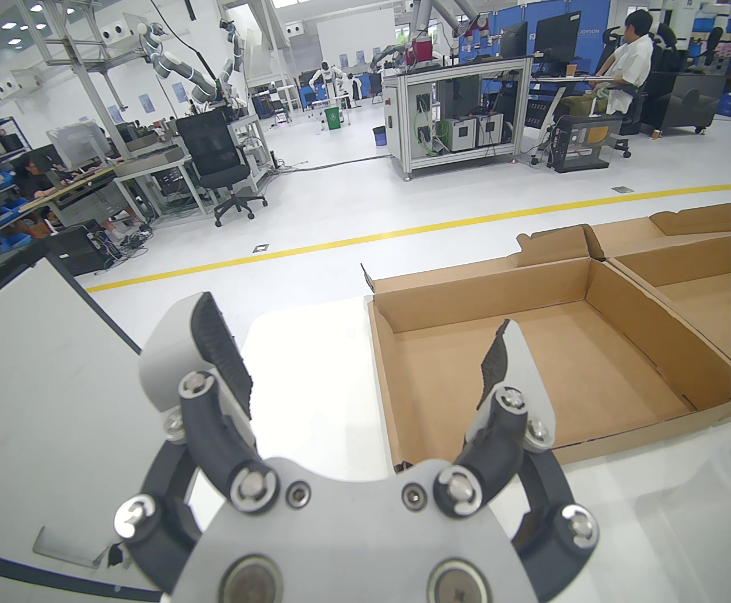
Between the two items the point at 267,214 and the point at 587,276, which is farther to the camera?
the point at 267,214

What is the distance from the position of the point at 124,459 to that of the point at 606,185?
3.371 m

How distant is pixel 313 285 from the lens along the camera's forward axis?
184.3 centimetres

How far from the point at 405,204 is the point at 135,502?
2686mm

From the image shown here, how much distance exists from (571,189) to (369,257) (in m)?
1.877

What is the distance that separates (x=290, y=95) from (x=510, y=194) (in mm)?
5731

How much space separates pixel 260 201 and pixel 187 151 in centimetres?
96.1

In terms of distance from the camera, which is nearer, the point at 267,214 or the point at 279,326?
the point at 279,326

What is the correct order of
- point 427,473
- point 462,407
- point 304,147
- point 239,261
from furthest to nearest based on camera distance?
point 304,147 → point 239,261 → point 462,407 → point 427,473

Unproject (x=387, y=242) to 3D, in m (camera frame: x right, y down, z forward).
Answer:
(0.237, -0.470, 2.073)

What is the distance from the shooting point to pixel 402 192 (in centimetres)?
273.2

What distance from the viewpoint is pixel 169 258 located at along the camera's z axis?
2590mm

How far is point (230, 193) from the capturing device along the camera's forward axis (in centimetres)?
292.4

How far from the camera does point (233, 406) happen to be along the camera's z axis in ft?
0.275

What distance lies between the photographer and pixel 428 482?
6.2 cm

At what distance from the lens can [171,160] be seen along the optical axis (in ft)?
9.585

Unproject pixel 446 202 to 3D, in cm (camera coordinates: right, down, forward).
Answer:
(80.5, -91.2, 240.8)

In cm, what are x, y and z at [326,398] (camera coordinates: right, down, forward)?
(-3.8, 12.0, 35.2)

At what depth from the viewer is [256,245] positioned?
2.439 metres

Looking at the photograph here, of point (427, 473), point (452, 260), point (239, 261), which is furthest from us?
point (239, 261)

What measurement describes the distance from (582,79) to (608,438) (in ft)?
10.678

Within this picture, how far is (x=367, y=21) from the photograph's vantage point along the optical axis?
4.686 m

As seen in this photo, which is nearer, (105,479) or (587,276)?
(587,276)
